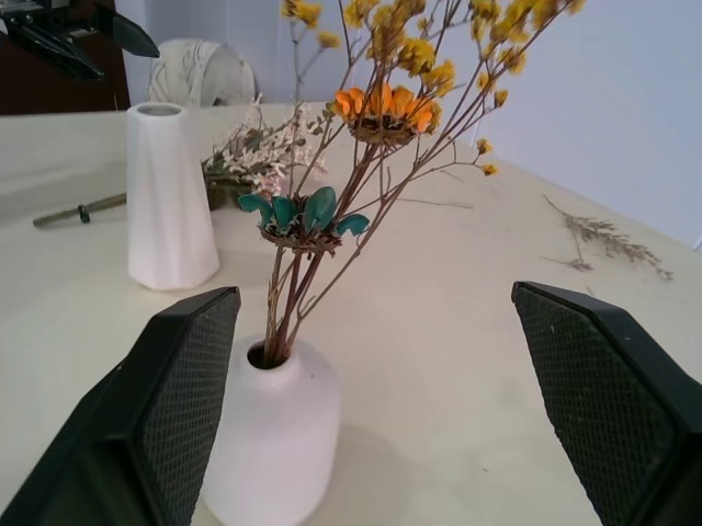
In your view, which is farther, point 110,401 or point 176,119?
point 176,119

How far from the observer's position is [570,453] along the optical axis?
0.080 metres

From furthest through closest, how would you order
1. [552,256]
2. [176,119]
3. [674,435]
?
[552,256], [176,119], [674,435]

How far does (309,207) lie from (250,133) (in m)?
0.384

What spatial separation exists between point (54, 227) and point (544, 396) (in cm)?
47.8

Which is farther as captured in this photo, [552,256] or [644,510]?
[552,256]

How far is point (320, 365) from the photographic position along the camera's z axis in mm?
204

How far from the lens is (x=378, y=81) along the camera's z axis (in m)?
0.156

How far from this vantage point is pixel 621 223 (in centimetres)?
63.5

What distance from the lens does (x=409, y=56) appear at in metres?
0.156

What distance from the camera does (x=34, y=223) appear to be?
1.396 feet

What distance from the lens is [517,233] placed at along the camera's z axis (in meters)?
0.558

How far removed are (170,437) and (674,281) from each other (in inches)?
24.03

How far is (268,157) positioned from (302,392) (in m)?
0.361

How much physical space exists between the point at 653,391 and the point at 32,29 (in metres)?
0.423

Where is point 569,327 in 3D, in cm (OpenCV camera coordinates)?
(4.2, 1.3, 8.0)

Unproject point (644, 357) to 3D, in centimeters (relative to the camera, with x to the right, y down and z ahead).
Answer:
(4.6, 1.5, 6.6)

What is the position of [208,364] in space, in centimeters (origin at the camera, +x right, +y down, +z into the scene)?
(-2.6, 2.0, 8.2)

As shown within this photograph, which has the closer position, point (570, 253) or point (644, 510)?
point (644, 510)

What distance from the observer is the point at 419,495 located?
249 millimetres

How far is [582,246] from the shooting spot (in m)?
0.553

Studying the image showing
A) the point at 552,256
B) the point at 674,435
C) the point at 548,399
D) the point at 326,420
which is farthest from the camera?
the point at 552,256

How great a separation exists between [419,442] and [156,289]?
249mm
